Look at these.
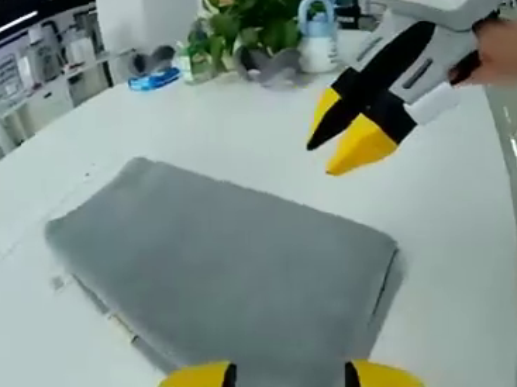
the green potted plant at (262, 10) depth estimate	613 mm.
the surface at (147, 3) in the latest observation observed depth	2597 mm.
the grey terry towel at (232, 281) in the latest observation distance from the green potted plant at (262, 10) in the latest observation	632 mm.
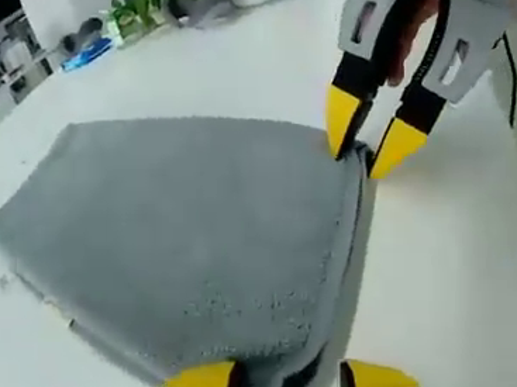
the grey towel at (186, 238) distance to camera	166 mm.
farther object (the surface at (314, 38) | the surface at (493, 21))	The surface at (314, 38).
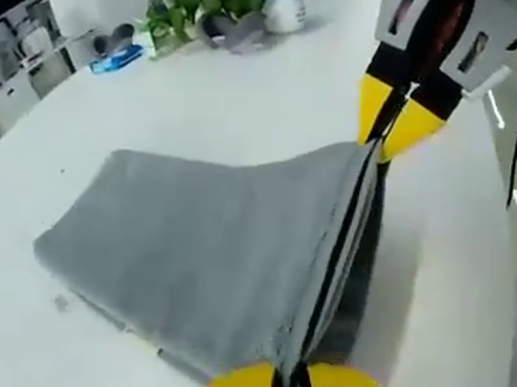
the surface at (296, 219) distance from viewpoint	242 mm.
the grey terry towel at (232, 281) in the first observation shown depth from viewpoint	232 mm.
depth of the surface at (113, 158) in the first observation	469 mm.
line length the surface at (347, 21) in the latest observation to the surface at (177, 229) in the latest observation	739 mm.
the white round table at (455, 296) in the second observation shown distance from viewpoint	116 mm.
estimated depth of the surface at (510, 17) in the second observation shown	87 mm.
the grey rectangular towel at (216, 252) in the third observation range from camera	241 mm.
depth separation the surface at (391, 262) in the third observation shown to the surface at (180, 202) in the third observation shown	71 mm.
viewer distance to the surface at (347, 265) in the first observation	227 mm.
